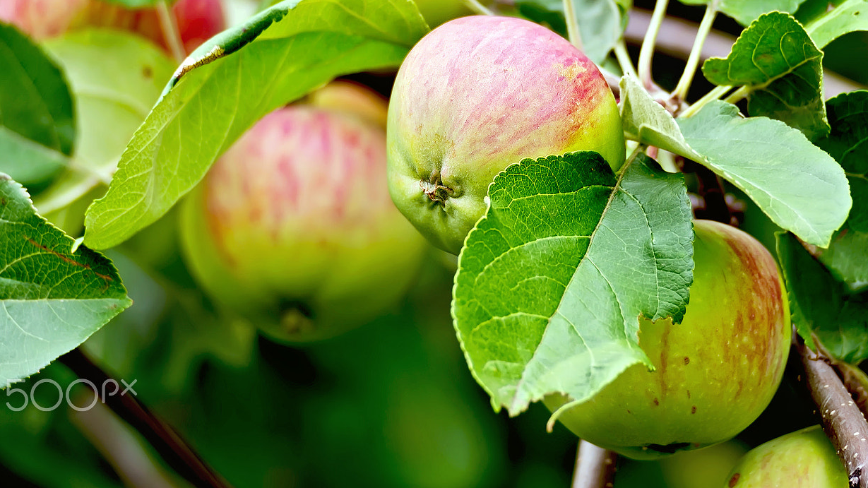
Tell me if the small unripe apple at (304, 222) would slide into a 13 cm opening without touching the sides. Reply YES or NO.
YES.
Distance from the green leaf at (251, 90) to the small unripe apple at (304, 222)? A rough figure will do.
Approx. 7 cm.
Of the green leaf at (251, 90) and the small unripe apple at (304, 222), which sits deeper in the scene?
The small unripe apple.
